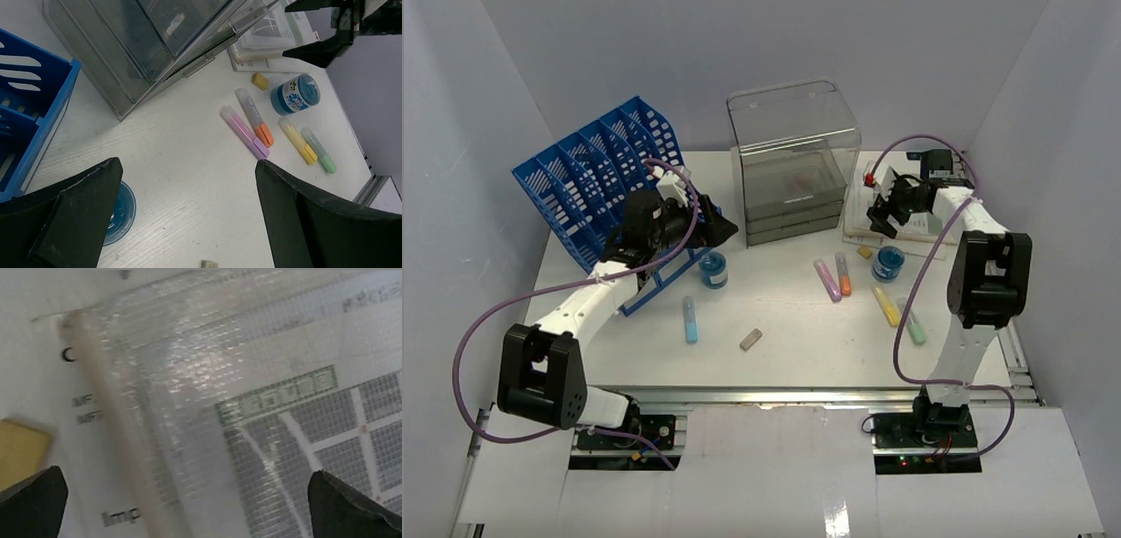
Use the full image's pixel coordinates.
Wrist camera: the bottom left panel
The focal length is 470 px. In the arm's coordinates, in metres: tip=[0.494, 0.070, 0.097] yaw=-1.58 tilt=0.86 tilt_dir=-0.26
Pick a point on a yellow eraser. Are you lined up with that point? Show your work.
Yellow eraser: pixel (14, 455)
Where the gripper would land if lowered vertically: (147, 453)
Error right in the image ≈ -0.059 m
Error up in the image ≈ 0.000 m
Image right, in the arm's axes = (cos(yaw), sin(yaw)) = (cos(-1.58), sin(-1.58)) = (-0.009, -1.000)
Image up, in the arm's axes = (-sin(yaw), cos(yaw)) = (1.000, -0.009)
Move = error right × image right + error up × image up = -0.059 × (-0.009, -1.000) + 0.000 × (1.000, -0.009) = (0.001, 0.059) m
Goal = tip + move = (0.494, 0.070) + (0.001, 0.059) = (0.495, 0.129) m
Distance to move = √(0.001² + 0.059²) = 0.059 m
Lined up (within 0.02 m)? 0.059 ≥ 0.02, so no
